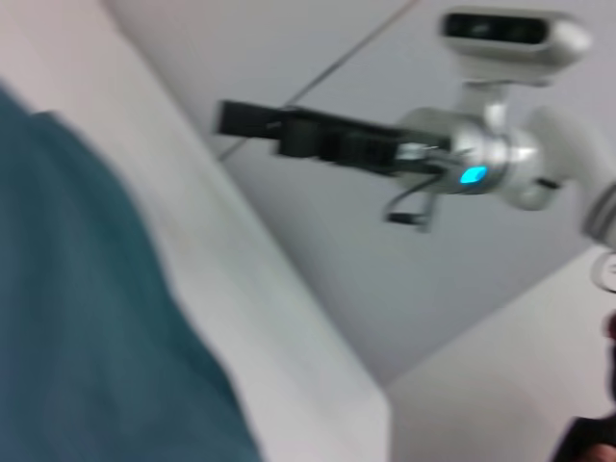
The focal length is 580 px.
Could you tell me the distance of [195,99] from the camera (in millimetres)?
798

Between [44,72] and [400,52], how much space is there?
447mm

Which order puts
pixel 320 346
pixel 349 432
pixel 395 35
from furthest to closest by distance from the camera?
pixel 395 35, pixel 320 346, pixel 349 432

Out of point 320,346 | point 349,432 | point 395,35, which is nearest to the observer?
point 349,432

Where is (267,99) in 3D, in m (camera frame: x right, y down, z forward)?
(-0.046, -0.181, 0.781)

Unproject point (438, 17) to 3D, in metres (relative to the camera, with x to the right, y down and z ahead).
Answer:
(0.169, -0.271, 0.735)

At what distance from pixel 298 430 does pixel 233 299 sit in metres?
0.12

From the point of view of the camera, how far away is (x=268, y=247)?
27.32 inches

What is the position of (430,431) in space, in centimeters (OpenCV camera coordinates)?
(26.6, 40.7, 122.1)

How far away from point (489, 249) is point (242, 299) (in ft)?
1.28

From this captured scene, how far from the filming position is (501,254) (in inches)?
29.92

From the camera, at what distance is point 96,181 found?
269mm

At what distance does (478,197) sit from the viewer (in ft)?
2.46

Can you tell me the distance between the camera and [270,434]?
390 mm

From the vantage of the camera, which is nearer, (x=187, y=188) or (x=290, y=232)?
(x=187, y=188)

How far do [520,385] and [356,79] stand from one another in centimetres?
74.7

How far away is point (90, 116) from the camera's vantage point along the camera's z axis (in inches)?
18.94

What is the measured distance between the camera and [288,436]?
41.1 cm

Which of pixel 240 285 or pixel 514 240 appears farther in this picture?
pixel 514 240

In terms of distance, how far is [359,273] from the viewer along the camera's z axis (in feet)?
2.58

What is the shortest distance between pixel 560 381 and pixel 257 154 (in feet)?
2.60

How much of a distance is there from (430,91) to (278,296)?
339 millimetres

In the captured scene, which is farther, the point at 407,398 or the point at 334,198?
the point at 407,398
